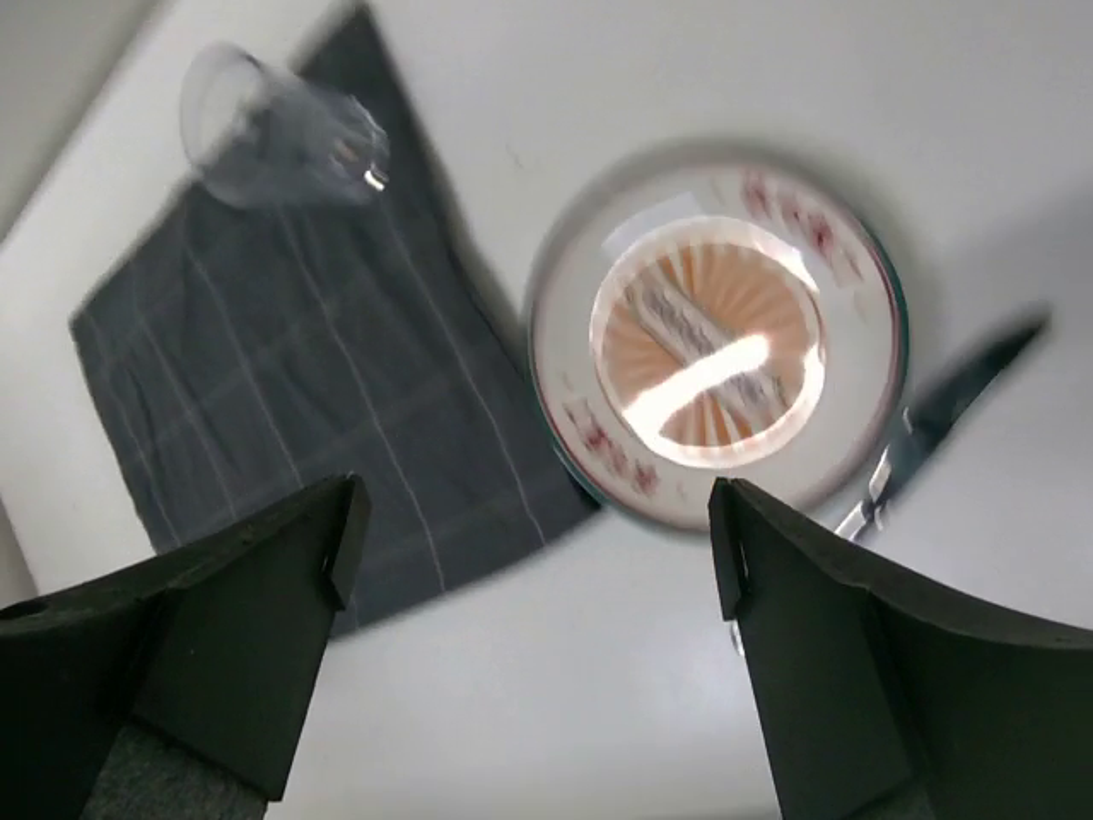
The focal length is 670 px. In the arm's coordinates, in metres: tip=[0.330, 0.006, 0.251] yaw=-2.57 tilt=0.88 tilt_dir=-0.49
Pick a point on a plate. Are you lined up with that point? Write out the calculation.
Plate: at (716, 335)
Going straight down, the gripper lands at: (772, 393)
Offset right in the picture ≈ -0.029 m
Offset up in the picture ≈ 0.028 m
Picture right, in the arm's axes = (cos(yaw), sin(yaw)) = (cos(-2.57), sin(-2.57)) = (-0.841, -0.541)
Picture up, in the arm's axes = (-sin(yaw), cos(yaw)) = (0.541, -0.841)
Move = offset right × picture right + offset up × picture up = -0.029 × (-0.841, -0.541) + 0.028 × (0.541, -0.841) = (0.040, -0.008) m
Goal = tip + move = (0.330, 0.006) + (0.040, -0.008) = (0.370, -0.002) m
Length of the move = √(0.040² + (-0.008)²) = 0.041 m
Lined up (within 0.02 m)? 0.041 ≥ 0.02, so no
